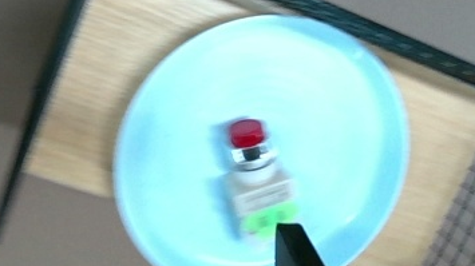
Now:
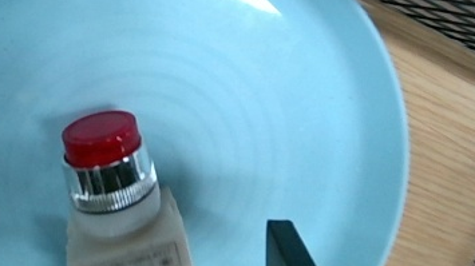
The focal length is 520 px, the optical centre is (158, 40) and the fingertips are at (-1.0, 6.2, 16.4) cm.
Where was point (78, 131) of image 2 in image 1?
[236, 130]
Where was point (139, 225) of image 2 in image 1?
[269, 176]
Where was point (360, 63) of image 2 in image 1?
[381, 91]
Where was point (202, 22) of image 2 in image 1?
[299, 72]
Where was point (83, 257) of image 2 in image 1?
[241, 193]
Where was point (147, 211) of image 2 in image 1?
[273, 169]
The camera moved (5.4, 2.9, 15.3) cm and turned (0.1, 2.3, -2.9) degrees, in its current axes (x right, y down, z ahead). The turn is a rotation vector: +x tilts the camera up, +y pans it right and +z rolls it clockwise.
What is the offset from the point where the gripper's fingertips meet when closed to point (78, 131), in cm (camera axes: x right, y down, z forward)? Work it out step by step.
Same point in image 1: (236, 130)
Lens distortion: small
Without the rotation = (236, 130) rotated by (-0.1, -2.3, 2.9) degrees = (210, 134)
Parallax in x = 210 - 78 = 132 px
Pixels from centre = 210 - 158 = 52 px
Depth = (focal length * move right - pixels from centre * move ahead) / parallax = (520 * 5.4 - 52 * 15.3) / 132 = (2808 - 795.6) / 132 = 2012.4 / 132 = 15.2 cm
Right of the camera = (x - centre x) * depth / focal length = (78 - 158) * 15.2 / 520 = -2.3 cm
Down from the camera = (y - centre y) * depth / focal length = (131 - 40) * 15.2 / 520 = 2.7 cm
Offset = (right, down, depth) - fingertips = (-2.3, 2.7, 15.2) - (-1.0, 6.2, 16.4) = (-1.3, -3.5, -1.2) cm
Would closing now pinch that exact spot? no
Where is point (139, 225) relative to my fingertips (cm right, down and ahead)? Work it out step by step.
Same point in image 1: (269, 176)
Lens distortion: small
Without the rotation = (269, 176) rotated by (-0.1, -2.3, 2.9) degrees = (240, 181)
Parallax in x = 240 - 139 = 101 px
Pixels from centre = 240 - 158 = 82 px
Depth = (focal length * move right - pixels from centre * move ahead) / parallax = (520 * 5.4 - 82 * 15.3) / 101 = (2808 - 1254.6) / 101 = 1553.4 / 101 = 15.4 cm
Right of the camera = (x - centre x) * depth / focal length = (139 - 158) * 15.4 / 520 = -0.6 cm
Down from the camera = (y - centre y) * depth / focal length = (225 - 40) * 15.4 / 520 = 5.5 cm
Offset = (right, down, depth) - fingertips = (-0.6, 5.5, 15.4) - (-1.0, 6.2, 16.4) = (0.4, -0.7, -1.0) cm
Would closing now pinch that exact spot? yes
